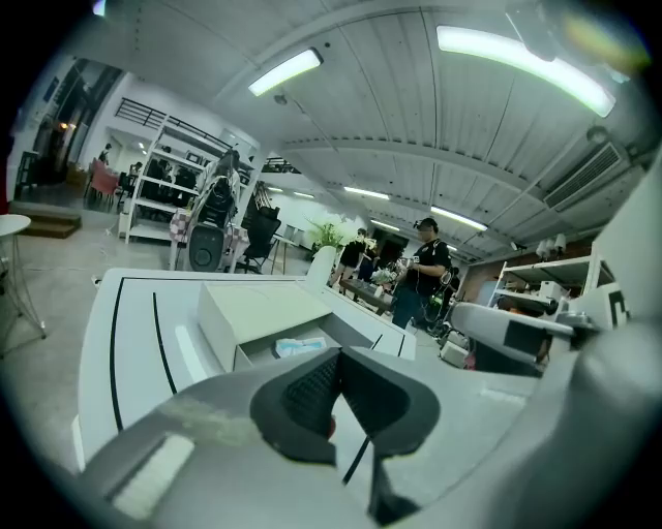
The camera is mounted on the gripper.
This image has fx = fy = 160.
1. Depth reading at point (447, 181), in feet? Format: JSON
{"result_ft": 7.3}
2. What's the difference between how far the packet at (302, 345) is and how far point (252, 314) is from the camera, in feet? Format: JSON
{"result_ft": 0.1}
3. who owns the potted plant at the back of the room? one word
Unknown
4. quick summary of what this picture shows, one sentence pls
A fisheye view past dark gripper jaws of a white table with an open box-like drawer on it, in a large workshop-like room with shelves, chairs and several people.
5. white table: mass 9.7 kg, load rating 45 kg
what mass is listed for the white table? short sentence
The white table's listed mass is 9.7 kg.
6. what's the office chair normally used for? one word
Sitting
